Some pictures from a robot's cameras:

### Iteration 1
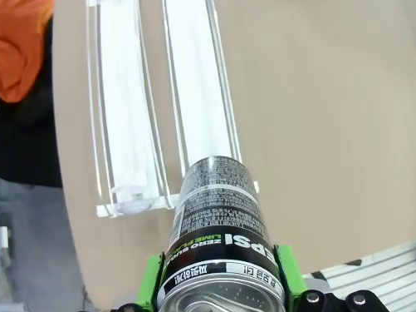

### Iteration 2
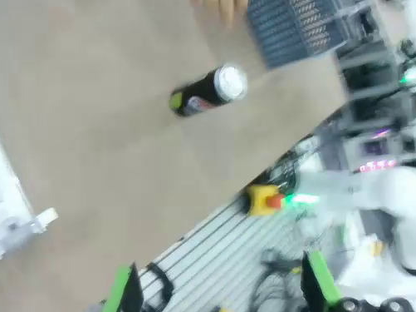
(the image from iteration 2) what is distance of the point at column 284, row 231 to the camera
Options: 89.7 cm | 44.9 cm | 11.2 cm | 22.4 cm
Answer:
89.7 cm
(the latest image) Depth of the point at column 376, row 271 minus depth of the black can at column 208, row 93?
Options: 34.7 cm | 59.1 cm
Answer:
59.1 cm
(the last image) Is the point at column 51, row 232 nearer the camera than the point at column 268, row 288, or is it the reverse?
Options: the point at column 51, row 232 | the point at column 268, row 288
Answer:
the point at column 51, row 232
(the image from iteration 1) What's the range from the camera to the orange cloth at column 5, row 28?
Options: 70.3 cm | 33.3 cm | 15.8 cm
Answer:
70.3 cm
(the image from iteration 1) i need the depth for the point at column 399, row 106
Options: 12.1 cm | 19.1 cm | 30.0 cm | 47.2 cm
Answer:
47.2 cm
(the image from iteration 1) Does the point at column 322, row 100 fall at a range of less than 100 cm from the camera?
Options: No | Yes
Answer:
Yes
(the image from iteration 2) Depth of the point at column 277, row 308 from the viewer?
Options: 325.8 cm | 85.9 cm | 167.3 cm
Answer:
85.9 cm
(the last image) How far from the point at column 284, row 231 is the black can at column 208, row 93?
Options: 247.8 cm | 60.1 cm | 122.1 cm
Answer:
60.1 cm
